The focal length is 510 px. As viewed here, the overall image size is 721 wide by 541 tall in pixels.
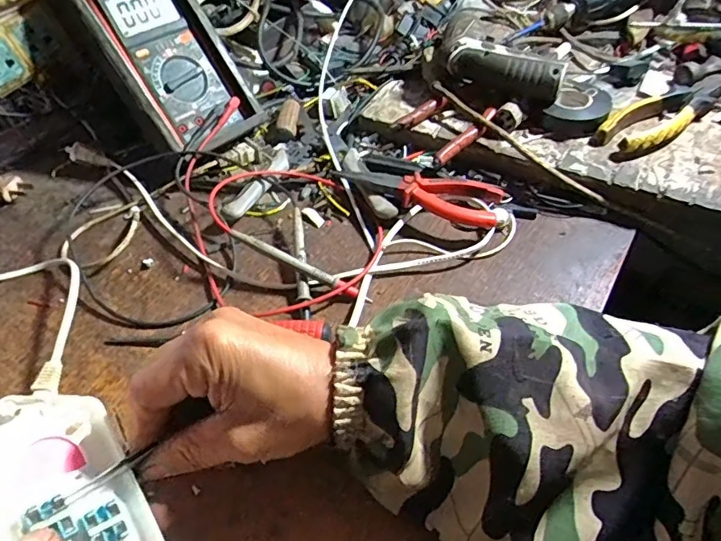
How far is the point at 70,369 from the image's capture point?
384 millimetres

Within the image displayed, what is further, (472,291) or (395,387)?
(472,291)

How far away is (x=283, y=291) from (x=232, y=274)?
0.151 ft

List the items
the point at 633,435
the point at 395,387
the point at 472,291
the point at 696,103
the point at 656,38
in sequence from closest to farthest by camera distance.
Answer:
1. the point at 395,387
2. the point at 633,435
3. the point at 472,291
4. the point at 696,103
5. the point at 656,38

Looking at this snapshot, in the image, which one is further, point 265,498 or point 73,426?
point 265,498

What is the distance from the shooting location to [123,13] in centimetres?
48.6

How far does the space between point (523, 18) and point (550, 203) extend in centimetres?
35.3

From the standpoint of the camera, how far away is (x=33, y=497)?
0.816ft

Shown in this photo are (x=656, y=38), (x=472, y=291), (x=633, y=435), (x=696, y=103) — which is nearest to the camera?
(x=633, y=435)

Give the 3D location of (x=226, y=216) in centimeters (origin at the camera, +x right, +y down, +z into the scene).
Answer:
(-12.0, -4.8, 46.1)

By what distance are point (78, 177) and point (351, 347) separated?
41.9 centimetres

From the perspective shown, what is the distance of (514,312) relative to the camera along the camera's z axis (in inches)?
12.05

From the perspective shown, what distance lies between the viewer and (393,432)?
0.852ft

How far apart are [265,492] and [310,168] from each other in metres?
0.318

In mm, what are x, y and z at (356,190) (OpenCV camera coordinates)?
(-3, -75, 482)

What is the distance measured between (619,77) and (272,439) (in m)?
0.528

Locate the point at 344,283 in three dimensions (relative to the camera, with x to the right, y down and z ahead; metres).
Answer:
(-0.013, 0.011, 0.410)

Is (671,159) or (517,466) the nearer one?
(517,466)

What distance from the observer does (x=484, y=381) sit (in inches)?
10.58

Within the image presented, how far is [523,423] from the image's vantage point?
0.880 ft

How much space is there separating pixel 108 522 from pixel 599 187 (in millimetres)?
440

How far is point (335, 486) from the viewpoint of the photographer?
31.0 cm

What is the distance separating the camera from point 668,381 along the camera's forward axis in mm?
289
